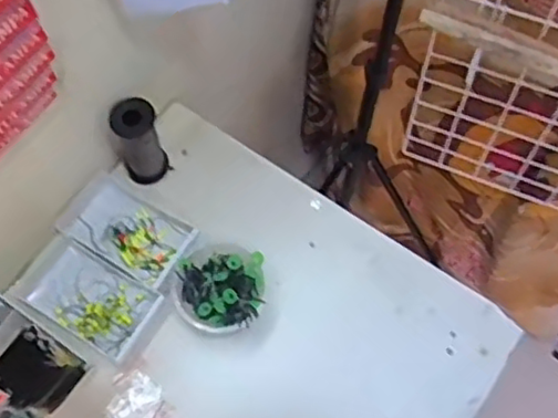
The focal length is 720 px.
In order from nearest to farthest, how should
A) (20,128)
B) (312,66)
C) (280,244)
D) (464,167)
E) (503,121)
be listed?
(20,128)
(280,244)
(503,121)
(464,167)
(312,66)

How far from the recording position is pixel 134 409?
29.48 inches

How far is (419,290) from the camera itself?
804 mm

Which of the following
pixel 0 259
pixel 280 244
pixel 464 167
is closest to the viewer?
pixel 0 259

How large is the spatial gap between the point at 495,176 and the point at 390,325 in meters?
0.428

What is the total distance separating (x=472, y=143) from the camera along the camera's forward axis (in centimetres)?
105.4

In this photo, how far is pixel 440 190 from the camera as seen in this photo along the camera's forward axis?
4.350ft

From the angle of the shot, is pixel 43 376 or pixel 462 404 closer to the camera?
pixel 43 376

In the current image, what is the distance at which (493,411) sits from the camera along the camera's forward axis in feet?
4.820

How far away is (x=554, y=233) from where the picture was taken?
1.162m

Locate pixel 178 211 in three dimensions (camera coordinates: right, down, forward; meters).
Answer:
(-0.115, 0.003, 0.830)

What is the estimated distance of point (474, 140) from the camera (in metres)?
1.035

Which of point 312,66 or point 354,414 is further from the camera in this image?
point 312,66

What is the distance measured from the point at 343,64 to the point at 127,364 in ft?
2.006

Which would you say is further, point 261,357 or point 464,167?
point 464,167

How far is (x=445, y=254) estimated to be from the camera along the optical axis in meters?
1.423

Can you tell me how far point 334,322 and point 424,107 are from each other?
38.7 cm

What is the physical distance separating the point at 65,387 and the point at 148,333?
0.127 meters

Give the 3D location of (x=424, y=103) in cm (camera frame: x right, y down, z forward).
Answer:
(20.6, -15.0, 101.6)

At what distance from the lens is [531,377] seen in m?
1.450

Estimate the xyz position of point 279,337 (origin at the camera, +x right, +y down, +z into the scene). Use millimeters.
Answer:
(1, 140, 779)

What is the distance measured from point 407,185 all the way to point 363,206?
4.36 inches

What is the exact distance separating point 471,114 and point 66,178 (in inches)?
21.31
